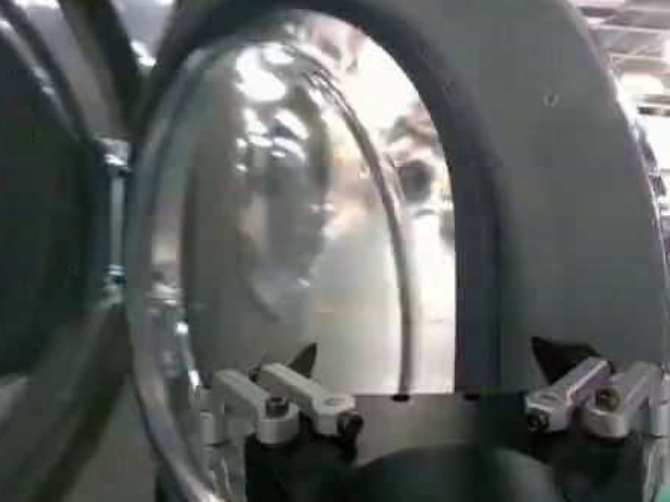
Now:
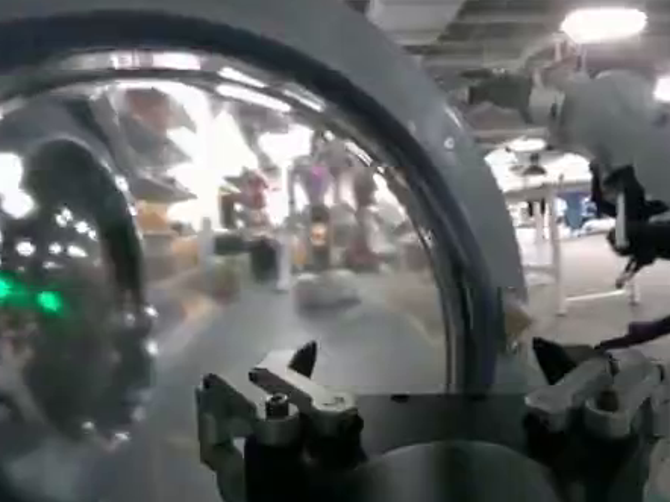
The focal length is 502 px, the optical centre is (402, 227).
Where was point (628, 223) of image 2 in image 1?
out of view
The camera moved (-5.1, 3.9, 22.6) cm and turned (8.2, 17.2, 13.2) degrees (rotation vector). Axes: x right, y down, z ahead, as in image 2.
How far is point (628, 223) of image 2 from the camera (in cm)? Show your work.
Same point in image 1: out of view, so can't triangulate
Depth by eye ~ 162.5 cm
